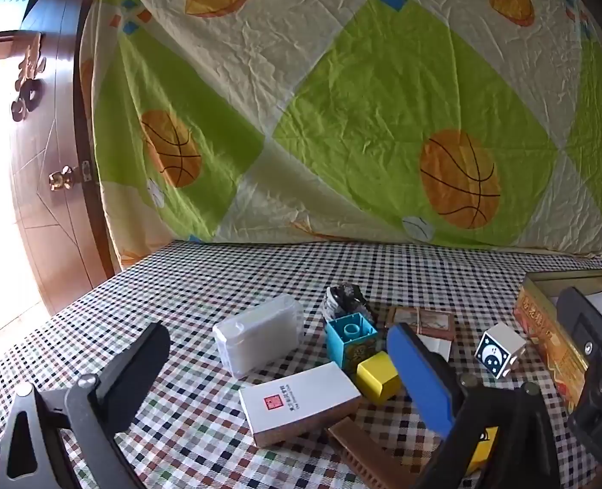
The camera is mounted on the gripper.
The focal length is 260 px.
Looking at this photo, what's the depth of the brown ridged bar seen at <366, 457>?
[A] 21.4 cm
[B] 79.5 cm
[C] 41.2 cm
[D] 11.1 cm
[D]
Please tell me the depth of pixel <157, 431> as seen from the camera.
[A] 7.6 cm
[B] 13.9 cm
[B]
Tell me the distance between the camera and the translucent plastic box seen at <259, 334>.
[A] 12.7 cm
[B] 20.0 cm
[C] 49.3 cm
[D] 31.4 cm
[B]
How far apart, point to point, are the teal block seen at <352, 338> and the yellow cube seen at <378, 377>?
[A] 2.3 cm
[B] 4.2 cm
[B]
